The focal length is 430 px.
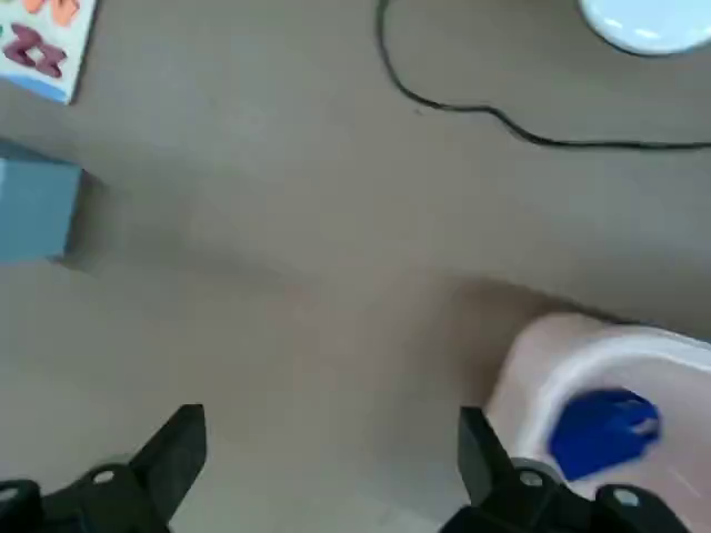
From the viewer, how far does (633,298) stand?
378mm

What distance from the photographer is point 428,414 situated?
41.7 centimetres

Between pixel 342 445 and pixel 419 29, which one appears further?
pixel 342 445

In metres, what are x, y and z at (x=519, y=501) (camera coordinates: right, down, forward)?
(0.033, 0.047, 0.088)

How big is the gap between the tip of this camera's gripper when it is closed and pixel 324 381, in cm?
27.2

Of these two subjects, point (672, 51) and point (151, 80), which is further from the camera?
point (151, 80)

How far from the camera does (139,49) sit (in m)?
0.38

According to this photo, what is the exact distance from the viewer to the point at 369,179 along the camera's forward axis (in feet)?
1.26

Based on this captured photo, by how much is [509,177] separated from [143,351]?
0.39 meters

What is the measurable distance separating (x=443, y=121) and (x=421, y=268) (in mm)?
129

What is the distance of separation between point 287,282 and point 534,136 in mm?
254

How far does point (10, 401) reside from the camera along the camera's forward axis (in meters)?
0.46

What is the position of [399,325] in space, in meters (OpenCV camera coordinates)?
(0.039, 0.050, 0.404)

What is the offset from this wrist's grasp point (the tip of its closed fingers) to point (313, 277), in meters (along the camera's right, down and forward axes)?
(-0.032, -0.047, 0.248)

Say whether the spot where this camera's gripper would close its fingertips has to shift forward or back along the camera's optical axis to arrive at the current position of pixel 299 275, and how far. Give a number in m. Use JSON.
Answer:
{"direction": "forward", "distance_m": 0.249}

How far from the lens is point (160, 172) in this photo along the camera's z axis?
402 mm

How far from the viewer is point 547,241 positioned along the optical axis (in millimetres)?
377

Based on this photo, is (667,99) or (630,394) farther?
(630,394)

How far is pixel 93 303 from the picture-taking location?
0.43 metres

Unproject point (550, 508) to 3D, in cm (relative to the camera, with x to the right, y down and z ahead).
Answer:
(4.0, 4.9, 8.8)

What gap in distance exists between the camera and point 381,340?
0.41m

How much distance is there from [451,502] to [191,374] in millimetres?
292

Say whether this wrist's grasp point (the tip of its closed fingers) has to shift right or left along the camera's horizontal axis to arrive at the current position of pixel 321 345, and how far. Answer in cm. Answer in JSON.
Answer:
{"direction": "left", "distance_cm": 2.6}

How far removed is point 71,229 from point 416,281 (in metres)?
0.34

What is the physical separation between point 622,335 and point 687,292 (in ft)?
0.59
